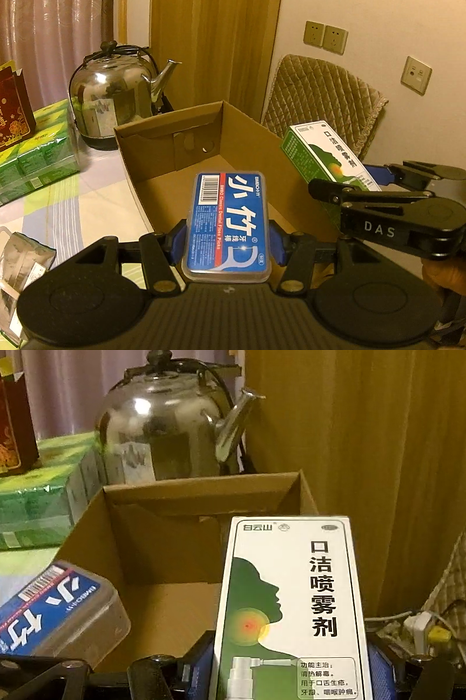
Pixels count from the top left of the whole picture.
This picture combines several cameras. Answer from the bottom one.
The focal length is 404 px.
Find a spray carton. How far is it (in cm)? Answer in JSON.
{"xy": [291, 633], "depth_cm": 12.6}
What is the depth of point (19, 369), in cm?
115.5
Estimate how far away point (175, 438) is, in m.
0.52
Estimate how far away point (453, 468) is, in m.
0.78
